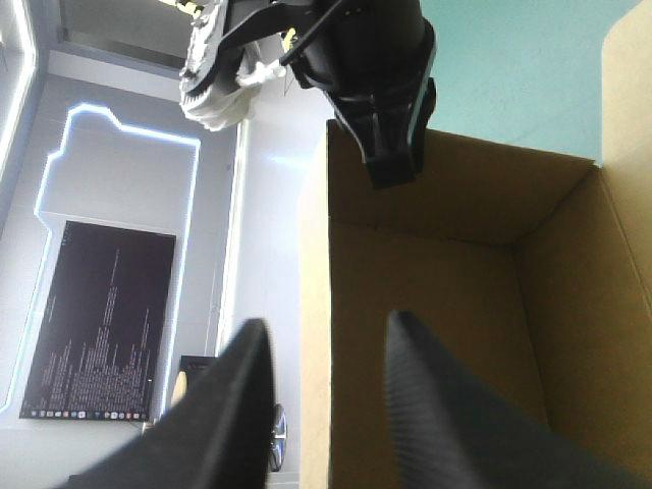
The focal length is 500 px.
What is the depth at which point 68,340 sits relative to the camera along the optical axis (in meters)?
4.91

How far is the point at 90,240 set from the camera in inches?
204.30

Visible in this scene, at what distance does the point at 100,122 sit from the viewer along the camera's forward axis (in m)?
5.50

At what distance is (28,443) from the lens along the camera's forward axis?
4.59 m

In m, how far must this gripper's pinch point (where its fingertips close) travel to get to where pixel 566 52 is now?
0.38

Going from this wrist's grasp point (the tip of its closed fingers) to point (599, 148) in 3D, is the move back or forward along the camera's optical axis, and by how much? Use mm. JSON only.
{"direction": "forward", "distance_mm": 238}

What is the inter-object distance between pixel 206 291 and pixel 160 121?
6.491 ft

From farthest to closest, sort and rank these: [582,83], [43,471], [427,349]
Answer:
[43,471] > [582,83] > [427,349]

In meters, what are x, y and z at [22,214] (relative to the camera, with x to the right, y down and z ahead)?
(-2.868, -0.050, 4.888)

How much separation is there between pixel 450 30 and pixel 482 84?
0.11m

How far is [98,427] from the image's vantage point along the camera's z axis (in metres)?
4.82

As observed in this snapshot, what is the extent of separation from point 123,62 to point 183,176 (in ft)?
4.41

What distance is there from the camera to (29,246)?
484.0 cm

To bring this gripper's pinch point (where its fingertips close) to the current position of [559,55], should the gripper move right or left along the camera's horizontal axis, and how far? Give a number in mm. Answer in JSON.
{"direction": "right", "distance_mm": 190}

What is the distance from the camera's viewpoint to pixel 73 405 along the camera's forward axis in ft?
15.76

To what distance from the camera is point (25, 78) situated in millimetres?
4598

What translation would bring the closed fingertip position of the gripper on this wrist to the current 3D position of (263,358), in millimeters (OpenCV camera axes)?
(-14, -1, -10)

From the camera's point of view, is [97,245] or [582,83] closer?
[582,83]

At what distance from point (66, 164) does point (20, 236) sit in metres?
0.87

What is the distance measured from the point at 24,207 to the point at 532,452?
221.99 inches

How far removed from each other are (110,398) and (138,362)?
40.2cm

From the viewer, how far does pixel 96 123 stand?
17.945 ft

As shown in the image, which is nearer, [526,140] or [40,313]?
[526,140]

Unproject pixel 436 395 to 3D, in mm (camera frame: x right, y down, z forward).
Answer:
(20, 30, 87)

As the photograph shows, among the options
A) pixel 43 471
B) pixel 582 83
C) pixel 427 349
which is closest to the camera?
pixel 427 349

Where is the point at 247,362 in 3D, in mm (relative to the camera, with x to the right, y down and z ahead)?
(-15, 28, 100)

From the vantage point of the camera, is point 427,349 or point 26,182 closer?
point 427,349
